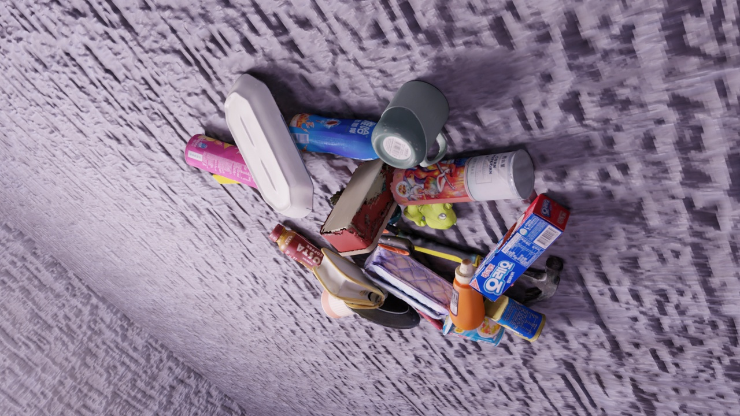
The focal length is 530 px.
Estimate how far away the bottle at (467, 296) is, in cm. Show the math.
Edges: (467, 258), (467, 330)
True size ≈ 13.3 cm
Size in the image = 330 - 258 = 72 px
Depth = focal length · true size / size in the image = 530 · 13.3 / 72 = 97.9 cm
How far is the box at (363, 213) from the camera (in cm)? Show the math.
Edges: (384, 163), (338, 252)
True size ≈ 16.7 cm
Size in the image = √((384 - 338)² + (252 - 163)²) = 100 px
Depth = focal length · true size / size in the image = 530 · 16.7 / 100 = 88.5 cm
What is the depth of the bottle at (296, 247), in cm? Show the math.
Edges: (272, 230), (321, 263)
True size ≈ 13.6 cm
Size in the image = √((321 - 272)² + (263 - 230)²) = 59 px
Depth = focal length · true size / size in the image = 530 · 13.6 / 59 = 122.2 cm
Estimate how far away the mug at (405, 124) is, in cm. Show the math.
Edges: (410, 80), (410, 168)
True size ≈ 12.4 cm
Size in the image = 168 - 80 = 88 px
Depth = focal length · true size / size in the image = 530 · 12.4 / 88 = 74.7 cm
